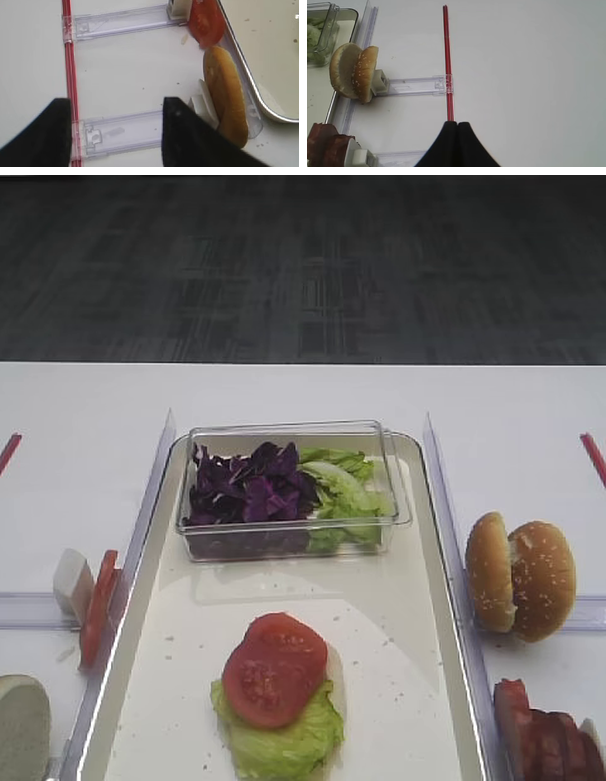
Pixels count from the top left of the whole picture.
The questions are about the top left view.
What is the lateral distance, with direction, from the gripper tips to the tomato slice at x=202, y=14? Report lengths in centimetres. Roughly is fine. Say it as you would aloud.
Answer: Right ten centimetres.
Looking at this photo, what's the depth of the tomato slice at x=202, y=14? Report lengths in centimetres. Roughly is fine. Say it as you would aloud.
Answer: Thirty-eight centimetres.
